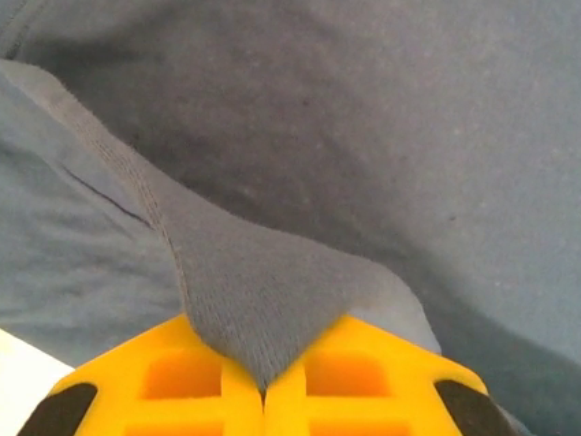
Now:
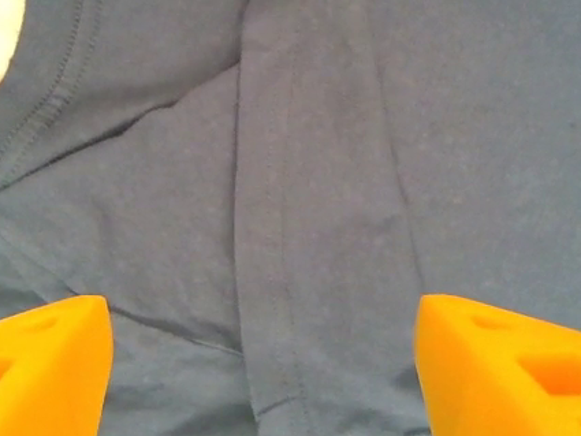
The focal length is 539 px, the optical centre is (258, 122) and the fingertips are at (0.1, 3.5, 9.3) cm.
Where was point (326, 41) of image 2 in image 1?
out of view
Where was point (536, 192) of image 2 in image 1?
[497, 46]
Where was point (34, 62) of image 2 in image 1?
out of view
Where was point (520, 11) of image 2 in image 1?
out of view
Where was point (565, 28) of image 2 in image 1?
out of view
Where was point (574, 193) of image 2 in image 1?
[531, 48]
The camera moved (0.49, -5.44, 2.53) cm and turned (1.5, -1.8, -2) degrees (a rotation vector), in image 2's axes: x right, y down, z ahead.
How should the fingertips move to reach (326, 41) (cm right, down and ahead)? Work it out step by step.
Same point in image 1: out of view, so can't triangulate
Estimated depth ≈ 20.7 cm
Right of the camera = (x - centre x) * depth / focal length = (326 - 258) * 20.7 / 539 = 2.6 cm
Down from the camera = (y - centre y) * depth / focal length = (41 - 122) * 20.7 / 539 = -3.1 cm
Offset = (right, down, depth) - fingertips = (2.6, -3.1, 20.7) - (0.1, 3.5, 9.3) = (2.5, -6.6, 11.4) cm
Between the fingers? no
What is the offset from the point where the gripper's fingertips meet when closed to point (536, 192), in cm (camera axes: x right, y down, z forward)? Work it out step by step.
Same point in image 1: (497, 46)
Lens distortion: small
Without the rotation = (497, 46) rotated by (-1.5, 1.8, 2) degrees = (519, 68)
Disparity in y = 68 - 192 = -124 px
Pixels from centre = 68 - 122 = -54 px
Depth = (focal length * move down - pixels from centre * move ahead) / disparity = (539 * (-5.44) - (-54) * 2.53) / (-124) = (-2932.16 - (-136.62)) / (-124) = -2795.54 / (-124) = 22.5 cm
Right of the camera = (x - centre x) * depth / focal length = (536 - 258) * 22.5 / 539 = 11.6 cm
Down from the camera = (y - centre y) * depth / focal length = (192 - 122) * 22.5 / 539 = 2.9 cm
Offset = (right, down, depth) - fingertips = (11.6, 2.9, 22.5) - (0.1, 3.5, 9.3) = (11.5, -0.6, 13.2) cm
Between the fingers? no
